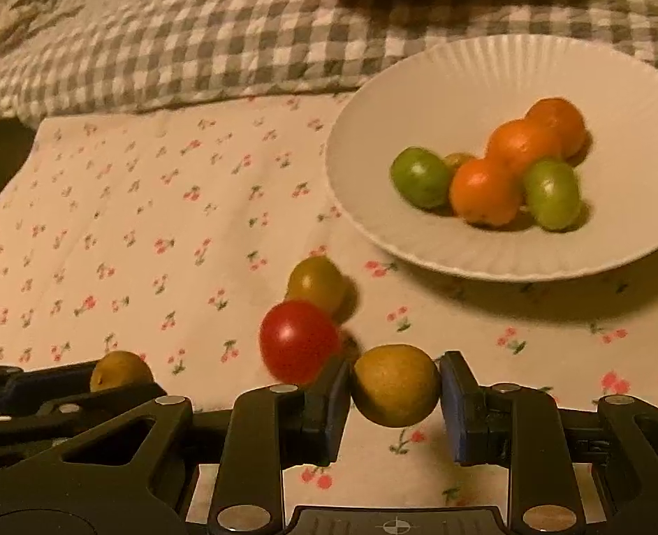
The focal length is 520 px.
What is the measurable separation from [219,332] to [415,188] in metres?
0.124

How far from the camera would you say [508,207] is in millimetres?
230

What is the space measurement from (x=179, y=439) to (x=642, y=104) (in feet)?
0.971

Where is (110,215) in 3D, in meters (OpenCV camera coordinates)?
(-0.167, -0.037, 0.372)

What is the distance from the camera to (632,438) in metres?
0.071

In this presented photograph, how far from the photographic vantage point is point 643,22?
0.979 ft

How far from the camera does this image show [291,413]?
4.06 inches

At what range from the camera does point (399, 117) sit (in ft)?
1.011

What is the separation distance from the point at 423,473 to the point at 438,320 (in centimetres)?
7.3

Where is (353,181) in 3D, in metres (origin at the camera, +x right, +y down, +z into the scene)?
(0.012, -0.044, 0.267)

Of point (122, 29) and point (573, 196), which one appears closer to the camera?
point (573, 196)

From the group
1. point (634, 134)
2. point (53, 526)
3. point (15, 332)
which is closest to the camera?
point (53, 526)

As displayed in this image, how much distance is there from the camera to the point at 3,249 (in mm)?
392

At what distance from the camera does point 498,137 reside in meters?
0.256

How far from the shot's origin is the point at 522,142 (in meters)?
0.245

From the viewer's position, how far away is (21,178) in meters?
0.471

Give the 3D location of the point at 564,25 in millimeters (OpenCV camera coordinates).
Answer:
(165, -174, 318)

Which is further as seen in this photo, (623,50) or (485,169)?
(623,50)

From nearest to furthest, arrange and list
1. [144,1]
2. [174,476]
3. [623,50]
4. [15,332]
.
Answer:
[174,476] → [623,50] → [15,332] → [144,1]

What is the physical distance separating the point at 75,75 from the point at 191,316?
36.7 cm

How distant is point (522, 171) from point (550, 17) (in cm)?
16.7

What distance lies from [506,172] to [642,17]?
21.4 centimetres
